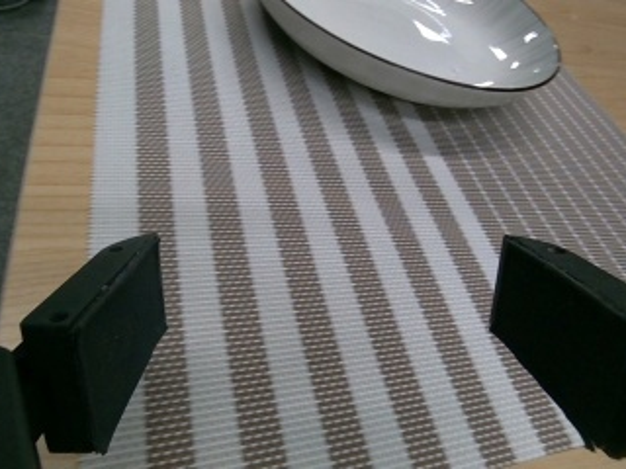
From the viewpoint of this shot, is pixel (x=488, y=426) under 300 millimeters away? Yes
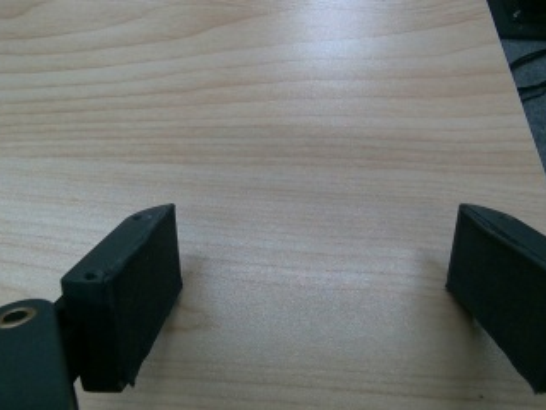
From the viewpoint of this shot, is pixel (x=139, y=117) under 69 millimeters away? No
